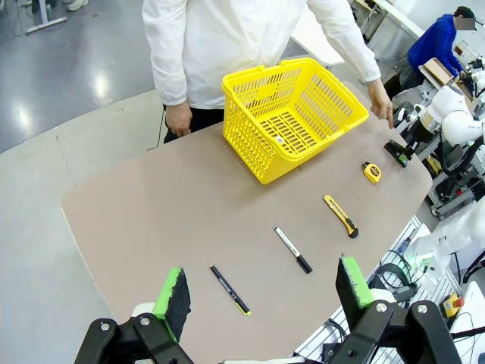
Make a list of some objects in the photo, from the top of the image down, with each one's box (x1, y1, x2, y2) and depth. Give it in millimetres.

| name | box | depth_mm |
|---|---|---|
| yellow plastic basket | [223, 58, 368, 184] | 840 |
| cardboard box | [424, 58, 454, 86] | 1650 |
| yellow tape measure | [361, 162, 381, 184] | 842 |
| yellow utility knife | [323, 195, 358, 239] | 712 |
| black marker | [274, 227, 312, 274] | 633 |
| black marker | [209, 265, 251, 315] | 549 |
| red emergency stop button | [453, 298, 465, 308] | 787 |

